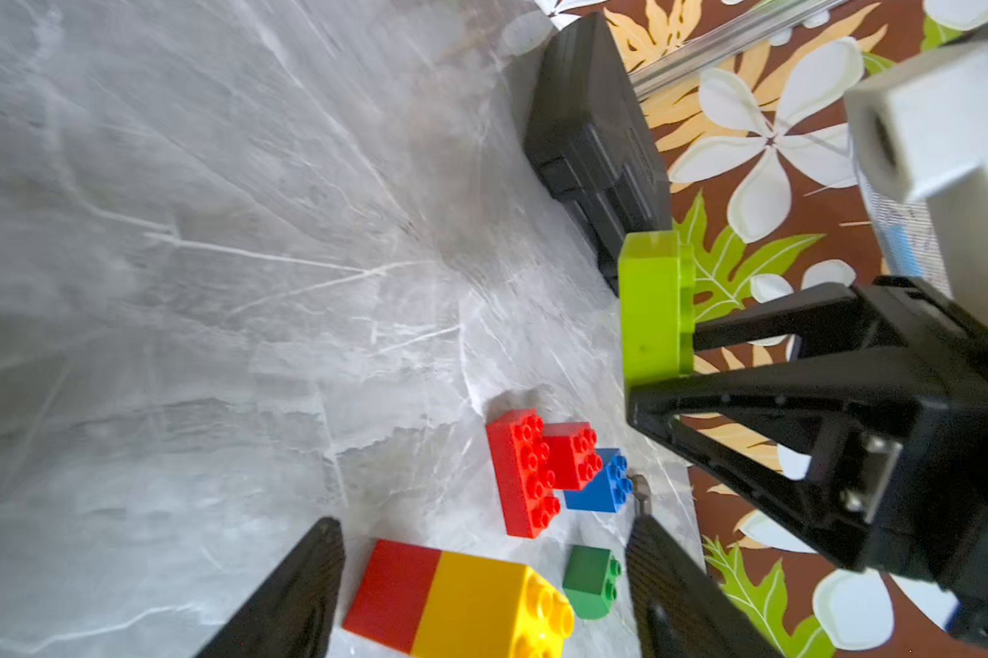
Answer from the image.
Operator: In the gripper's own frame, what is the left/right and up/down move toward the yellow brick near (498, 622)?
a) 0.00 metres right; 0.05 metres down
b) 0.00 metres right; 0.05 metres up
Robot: a)
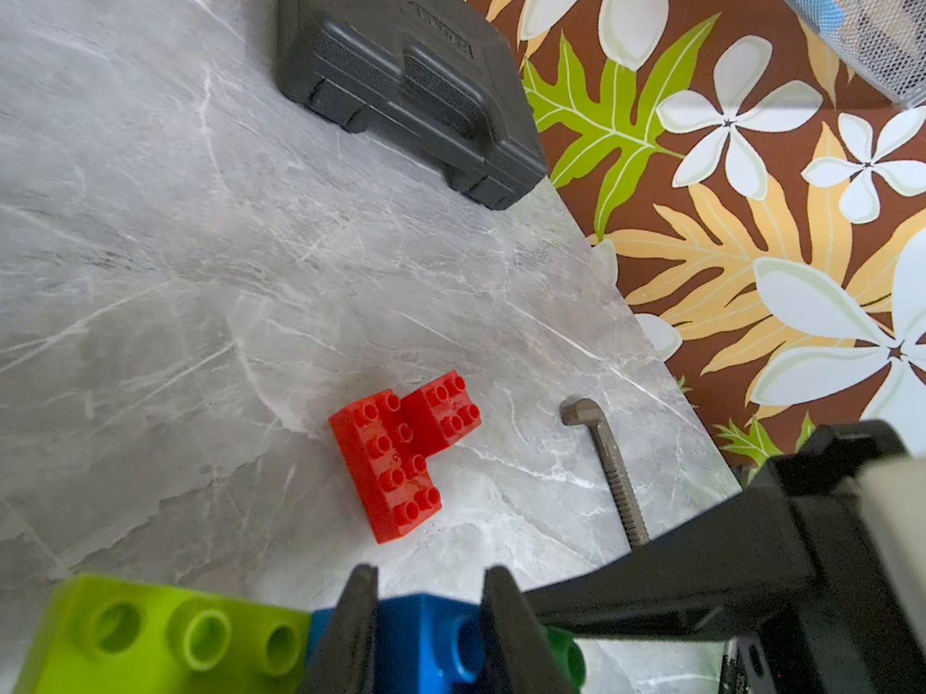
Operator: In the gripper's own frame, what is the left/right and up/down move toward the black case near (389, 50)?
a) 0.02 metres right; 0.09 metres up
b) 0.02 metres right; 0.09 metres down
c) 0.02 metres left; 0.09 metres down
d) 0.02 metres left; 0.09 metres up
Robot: d)
